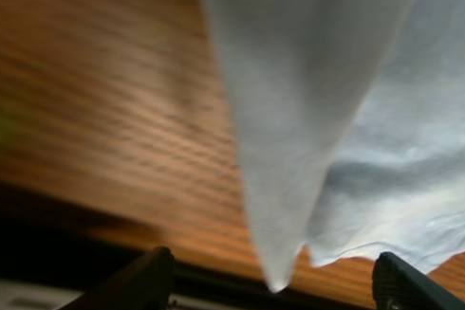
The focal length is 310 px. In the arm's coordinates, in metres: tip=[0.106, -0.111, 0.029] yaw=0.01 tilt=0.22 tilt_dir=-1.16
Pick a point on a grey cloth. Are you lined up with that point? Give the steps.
Grey cloth: at (399, 176)
Going straight down, the gripper lands at: (265, 178)
Error right in the picture ≈ 0.057 m
Error up in the picture ≈ -0.003 m
Picture right, in the arm's axes = (cos(yaw), sin(yaw)) = (cos(0.01), sin(0.01)) = (1.000, 0.010)
Picture up, in the arm's axes = (-sin(yaw), cos(yaw)) = (-0.010, 1.000)
Move = error right * picture right + error up * picture up = 0.057 * (1.000, 0.010) + (-0.003) * (-0.010, 1.000) = (0.057, -0.002) m
New position = tip + move = (0.106, -0.111) + (0.057, -0.002) = (0.163, -0.113) m
Distance to move = sqrt(0.057^2 + (-0.002)^2) = 0.057 m
Lined up (within 0.02 m)? 0.057 >= 0.02, so no
